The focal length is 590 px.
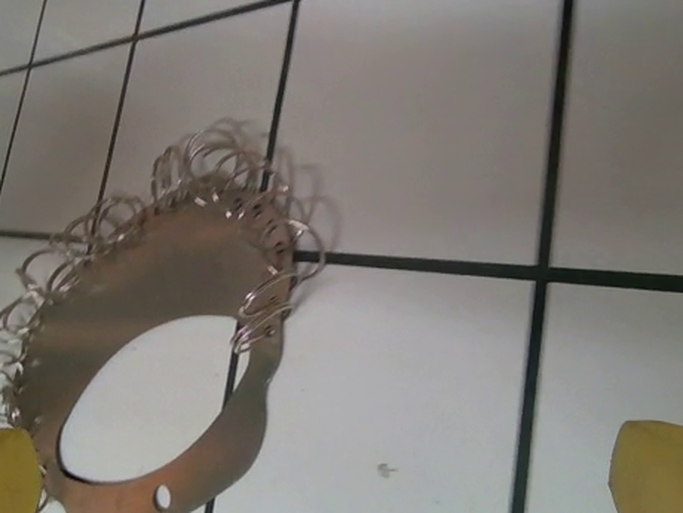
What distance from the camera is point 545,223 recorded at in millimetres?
156

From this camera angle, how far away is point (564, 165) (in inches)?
6.13

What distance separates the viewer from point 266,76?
22.1cm

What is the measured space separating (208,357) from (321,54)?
0.382ft

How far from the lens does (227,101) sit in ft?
0.756

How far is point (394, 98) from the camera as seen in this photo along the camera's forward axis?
0.188m

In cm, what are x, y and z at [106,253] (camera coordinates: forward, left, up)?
(25.3, 10.4, 0.1)

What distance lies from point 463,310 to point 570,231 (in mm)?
34

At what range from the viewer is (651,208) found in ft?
0.469

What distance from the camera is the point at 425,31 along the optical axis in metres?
0.187

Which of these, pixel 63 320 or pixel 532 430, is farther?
pixel 63 320

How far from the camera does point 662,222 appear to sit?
141 millimetres

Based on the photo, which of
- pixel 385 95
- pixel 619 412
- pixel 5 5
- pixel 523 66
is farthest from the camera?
pixel 5 5

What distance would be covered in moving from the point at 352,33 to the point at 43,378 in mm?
202

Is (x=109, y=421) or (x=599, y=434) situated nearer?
(x=599, y=434)

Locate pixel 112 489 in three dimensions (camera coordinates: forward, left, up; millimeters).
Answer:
(224, 89, -90)

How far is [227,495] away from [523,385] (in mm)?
105
